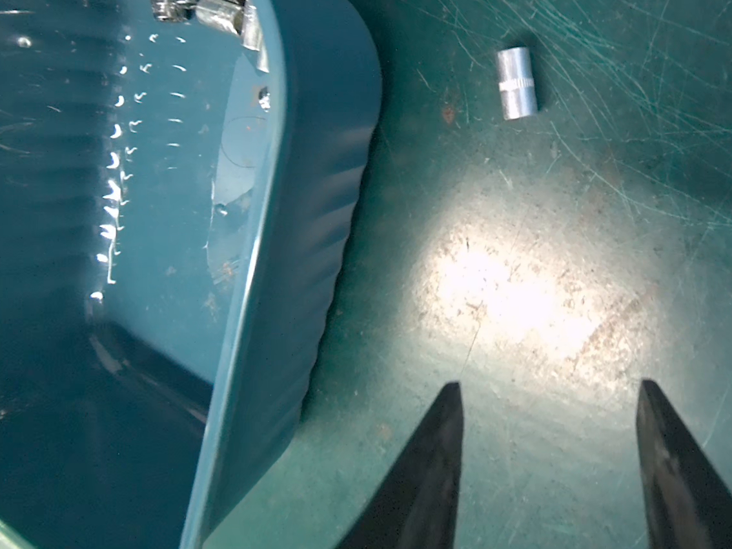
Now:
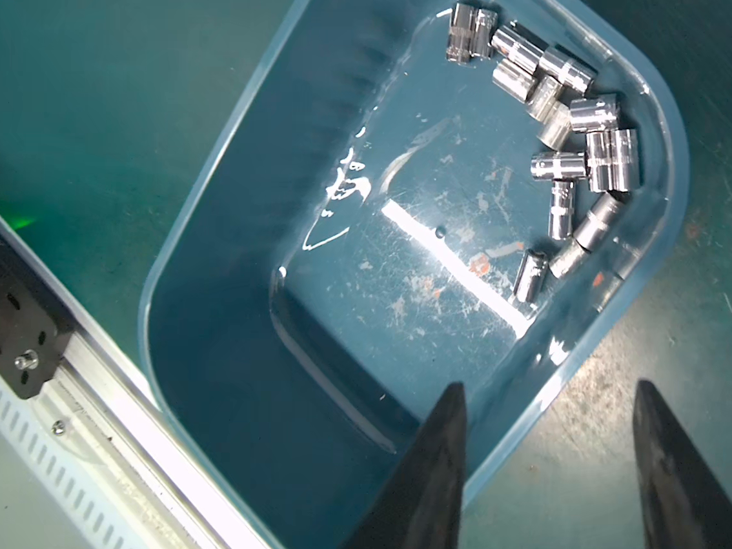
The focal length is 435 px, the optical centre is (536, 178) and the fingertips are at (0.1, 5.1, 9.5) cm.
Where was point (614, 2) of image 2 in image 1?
out of view
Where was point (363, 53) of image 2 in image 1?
[70, 42]
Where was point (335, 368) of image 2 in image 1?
[179, 387]
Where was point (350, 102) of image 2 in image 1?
[85, 102]
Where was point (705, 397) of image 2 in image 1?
[516, 289]
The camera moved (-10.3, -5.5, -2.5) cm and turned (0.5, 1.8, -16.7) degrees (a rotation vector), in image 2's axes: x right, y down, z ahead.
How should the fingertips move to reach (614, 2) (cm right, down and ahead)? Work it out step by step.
Same point in image 1: out of view, so can't triangulate
Depth by eye ≈ 20.1 cm
Right of the camera ≈ 3.6 cm
Down from the camera ≈ -7.6 cm
From the fingertips = (right, down, depth) − fingertips = (3.6, -7.6, 20.1) − (0.1, 5.1, 9.5) = (3.5, -12.7, 10.6) cm
If I closed now, would that point be between the fingertips? no
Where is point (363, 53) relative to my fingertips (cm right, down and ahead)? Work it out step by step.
Same point in image 1: (70, 42)
Lens distortion: small
Corrected for the turn = (70, 42) rotated by (-0.5, -1.8, 16.7) degrees = (103, -92)
Parallax in x = 103 − 363 = -260 px
Pixels from centre = 103 − 536 = -433 px
Depth = (focal length × move right − pixels from centre × move ahead) / parallax = (435 × (-10.3) − (-433) × (-2.5)) / (-260) = (-4480.5 − 1082.5) / (-260) = -5563 / (-260) = 21.4 cm
Right of the camera ≈ -8.5 cm
Down from the camera ≈ -5.7 cm
From the fingertips = (right, down, depth) − fingertips = (-8.5, -5.7, 21.4) − (0.1, 5.1, 9.5) = (-8.6, -10.8, 11.9) cm
If I closed now, would that point be between the fingertips? no
